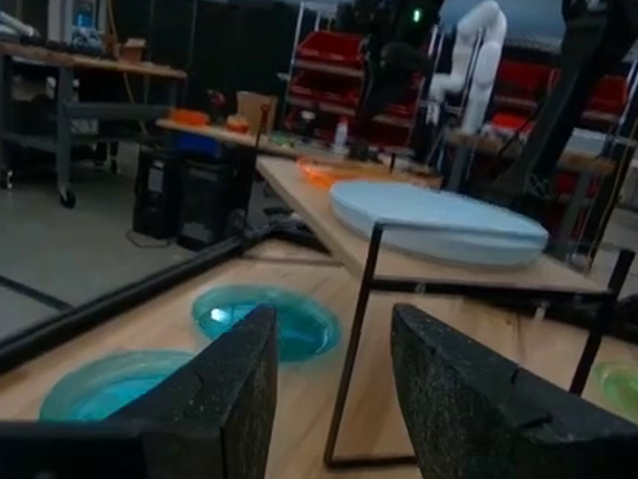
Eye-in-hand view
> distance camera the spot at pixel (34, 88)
about 3.56 m
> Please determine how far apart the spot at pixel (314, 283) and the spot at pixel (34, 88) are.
about 3.73 m
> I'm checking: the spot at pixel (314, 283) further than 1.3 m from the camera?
nope
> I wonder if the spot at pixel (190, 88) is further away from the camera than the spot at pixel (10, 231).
yep
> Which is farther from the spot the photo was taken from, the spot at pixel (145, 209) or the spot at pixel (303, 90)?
the spot at pixel (303, 90)
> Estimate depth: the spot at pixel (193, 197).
about 2.95 m
